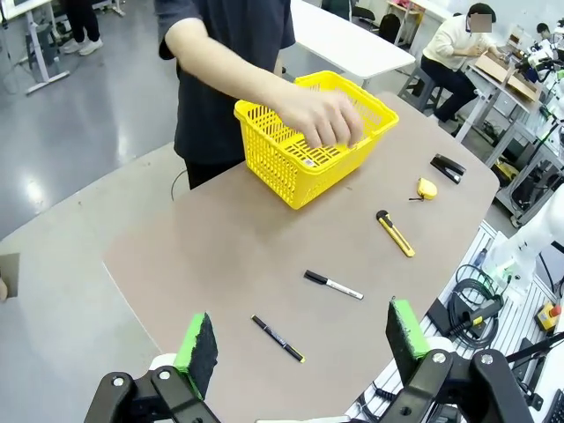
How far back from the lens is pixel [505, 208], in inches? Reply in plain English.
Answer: Pixel [505, 208] is at a depth of 88.6 inches.
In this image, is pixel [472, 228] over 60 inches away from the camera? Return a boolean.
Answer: false
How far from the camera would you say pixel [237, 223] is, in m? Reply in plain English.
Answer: From the viewpoint of this photo, pixel [237, 223] is 0.727 meters away.
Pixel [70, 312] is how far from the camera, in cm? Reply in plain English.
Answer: Along the camera's viewing axis, pixel [70, 312] is 131.9 centimeters out.
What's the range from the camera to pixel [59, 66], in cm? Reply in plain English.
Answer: In camera coordinates, pixel [59, 66] has a depth of 243.3 centimeters.
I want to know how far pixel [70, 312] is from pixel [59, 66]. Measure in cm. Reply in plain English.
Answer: Pixel [70, 312] and pixel [59, 66] are 258.1 centimeters apart.
